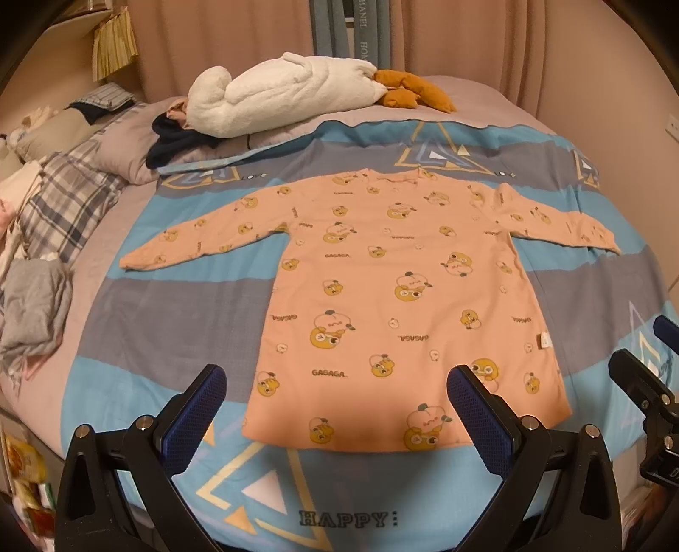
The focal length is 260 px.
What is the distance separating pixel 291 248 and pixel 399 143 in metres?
0.416

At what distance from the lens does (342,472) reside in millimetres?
194

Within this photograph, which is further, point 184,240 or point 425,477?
point 184,240

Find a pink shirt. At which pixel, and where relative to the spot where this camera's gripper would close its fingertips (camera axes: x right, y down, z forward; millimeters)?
(395, 297), offset (68, -27, 176)

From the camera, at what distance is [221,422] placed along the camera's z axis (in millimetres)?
227

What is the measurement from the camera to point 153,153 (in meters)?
0.541

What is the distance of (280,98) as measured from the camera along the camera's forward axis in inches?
18.76

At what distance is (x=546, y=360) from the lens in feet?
0.757

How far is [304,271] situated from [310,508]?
275 mm

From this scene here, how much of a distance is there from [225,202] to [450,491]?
57.6 cm

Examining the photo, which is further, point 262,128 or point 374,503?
point 262,128

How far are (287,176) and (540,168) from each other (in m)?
0.631

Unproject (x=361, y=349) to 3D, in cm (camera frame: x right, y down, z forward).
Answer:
(2.4, 6.0, 26.8)

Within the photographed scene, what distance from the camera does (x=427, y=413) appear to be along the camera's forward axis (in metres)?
0.219

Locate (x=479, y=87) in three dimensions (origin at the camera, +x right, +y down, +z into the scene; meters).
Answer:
(0.652, -0.941, 0.800)

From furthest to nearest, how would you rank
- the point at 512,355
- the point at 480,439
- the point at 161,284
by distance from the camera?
the point at 161,284
the point at 512,355
the point at 480,439

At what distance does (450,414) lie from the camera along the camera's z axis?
21.5 cm

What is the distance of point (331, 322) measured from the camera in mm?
289
